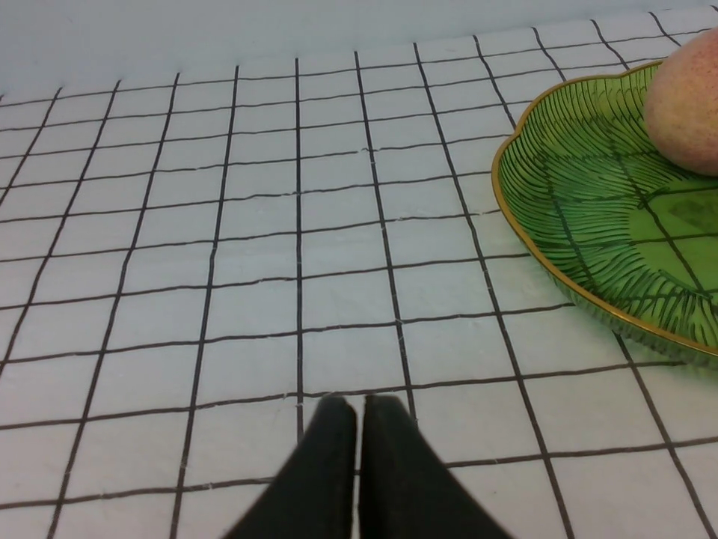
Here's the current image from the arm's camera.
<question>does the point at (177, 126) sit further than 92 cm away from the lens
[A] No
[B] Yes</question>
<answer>A</answer>
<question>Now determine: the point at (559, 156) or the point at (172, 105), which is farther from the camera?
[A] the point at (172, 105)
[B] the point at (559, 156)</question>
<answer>A</answer>
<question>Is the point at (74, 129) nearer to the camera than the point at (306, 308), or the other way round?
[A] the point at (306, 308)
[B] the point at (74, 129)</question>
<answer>A</answer>
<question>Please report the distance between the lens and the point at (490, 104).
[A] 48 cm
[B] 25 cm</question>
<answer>A</answer>
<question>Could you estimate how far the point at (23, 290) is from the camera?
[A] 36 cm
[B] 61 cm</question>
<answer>A</answer>
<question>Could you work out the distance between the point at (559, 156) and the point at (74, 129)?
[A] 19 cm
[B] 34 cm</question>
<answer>B</answer>
